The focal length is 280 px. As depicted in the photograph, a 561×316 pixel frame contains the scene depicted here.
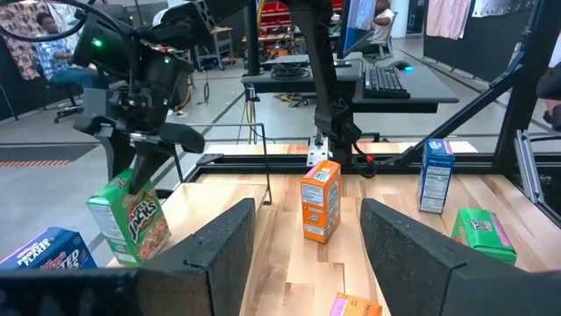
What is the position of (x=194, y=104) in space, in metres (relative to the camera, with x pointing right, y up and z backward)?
(-1.388, 0.884, -4.433)

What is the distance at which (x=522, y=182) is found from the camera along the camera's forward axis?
22.41 inches

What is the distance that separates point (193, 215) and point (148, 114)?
0.699 feet

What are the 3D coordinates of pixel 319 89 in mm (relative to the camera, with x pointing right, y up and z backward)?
(77, 151, -602)

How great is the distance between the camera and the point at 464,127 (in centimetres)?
299.3

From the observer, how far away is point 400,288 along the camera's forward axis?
7.7 centimetres

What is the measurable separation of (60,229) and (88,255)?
42mm

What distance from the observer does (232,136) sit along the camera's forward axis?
10.553 ft

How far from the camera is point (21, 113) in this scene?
14.554ft

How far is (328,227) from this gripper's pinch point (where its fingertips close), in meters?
0.386

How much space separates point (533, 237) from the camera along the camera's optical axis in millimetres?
463

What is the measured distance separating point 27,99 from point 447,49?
723.3cm

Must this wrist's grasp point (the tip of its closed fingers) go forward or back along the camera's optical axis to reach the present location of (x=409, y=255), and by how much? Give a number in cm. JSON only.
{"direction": "back", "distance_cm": 3.8}

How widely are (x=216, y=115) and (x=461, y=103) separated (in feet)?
10.220

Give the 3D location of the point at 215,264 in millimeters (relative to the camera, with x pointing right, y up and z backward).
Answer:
(-15, -23, -63)

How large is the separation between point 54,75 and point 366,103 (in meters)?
5.015

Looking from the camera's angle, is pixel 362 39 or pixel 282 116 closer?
pixel 362 39

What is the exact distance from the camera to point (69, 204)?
224.2cm

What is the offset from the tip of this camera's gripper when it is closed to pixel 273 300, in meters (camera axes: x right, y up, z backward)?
(-0.024, -0.178, -0.289)

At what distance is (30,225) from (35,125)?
9.747ft

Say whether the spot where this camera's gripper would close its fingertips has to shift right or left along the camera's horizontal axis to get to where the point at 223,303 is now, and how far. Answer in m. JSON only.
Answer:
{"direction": "left", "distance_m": 0.025}

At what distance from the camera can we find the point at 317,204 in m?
0.454

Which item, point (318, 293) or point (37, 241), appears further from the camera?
point (318, 293)

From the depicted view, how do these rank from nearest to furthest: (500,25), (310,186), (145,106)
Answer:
(145,106), (310,186), (500,25)

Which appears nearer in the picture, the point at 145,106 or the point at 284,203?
the point at 145,106

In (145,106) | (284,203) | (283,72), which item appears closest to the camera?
(145,106)

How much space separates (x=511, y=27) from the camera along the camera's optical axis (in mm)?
3513
